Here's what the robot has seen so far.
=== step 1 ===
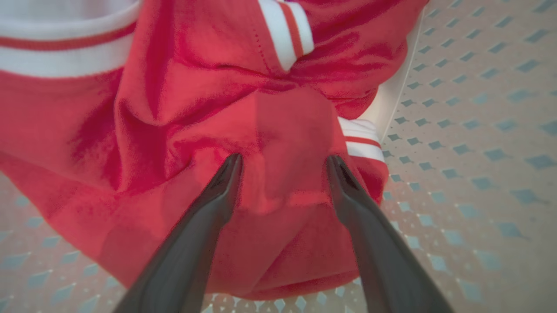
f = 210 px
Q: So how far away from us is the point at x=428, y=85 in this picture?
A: 0.141 m
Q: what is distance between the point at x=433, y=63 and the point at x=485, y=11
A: 0.037 m
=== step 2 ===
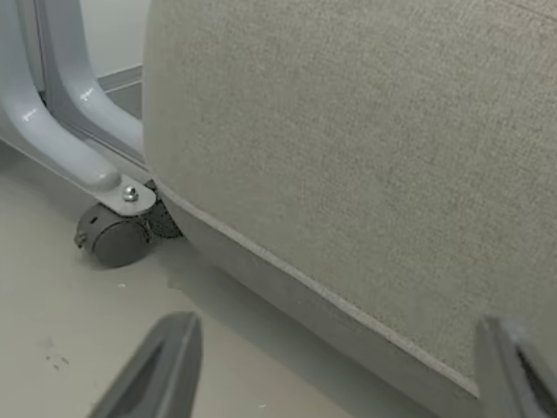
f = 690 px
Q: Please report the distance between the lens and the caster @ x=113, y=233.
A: 0.628 m
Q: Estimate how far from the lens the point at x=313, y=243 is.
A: 0.458 m
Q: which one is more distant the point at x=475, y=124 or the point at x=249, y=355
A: The point at x=249, y=355
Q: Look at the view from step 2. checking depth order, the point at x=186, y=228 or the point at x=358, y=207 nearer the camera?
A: The point at x=358, y=207
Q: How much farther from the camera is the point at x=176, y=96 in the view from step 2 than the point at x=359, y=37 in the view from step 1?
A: 0.396 m
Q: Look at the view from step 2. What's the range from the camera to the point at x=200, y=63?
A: 0.479 m
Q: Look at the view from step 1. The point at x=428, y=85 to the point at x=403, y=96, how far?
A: 0.020 m
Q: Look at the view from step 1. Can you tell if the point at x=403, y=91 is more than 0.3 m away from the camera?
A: Nope
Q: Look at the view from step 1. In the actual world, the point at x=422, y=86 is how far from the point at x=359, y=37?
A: 0.071 m
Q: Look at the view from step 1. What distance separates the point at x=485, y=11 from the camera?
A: 0.112 m
